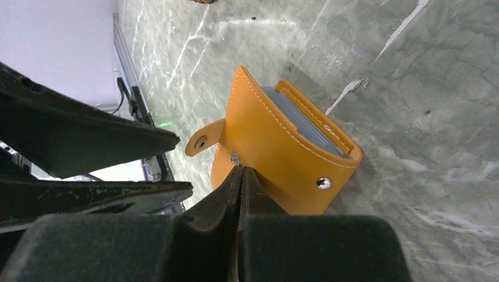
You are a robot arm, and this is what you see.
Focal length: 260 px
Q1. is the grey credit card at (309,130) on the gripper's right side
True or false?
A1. True

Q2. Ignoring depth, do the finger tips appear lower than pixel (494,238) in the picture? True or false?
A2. False

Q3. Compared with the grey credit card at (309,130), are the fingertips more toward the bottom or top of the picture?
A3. Bottom

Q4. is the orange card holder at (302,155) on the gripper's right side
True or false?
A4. True

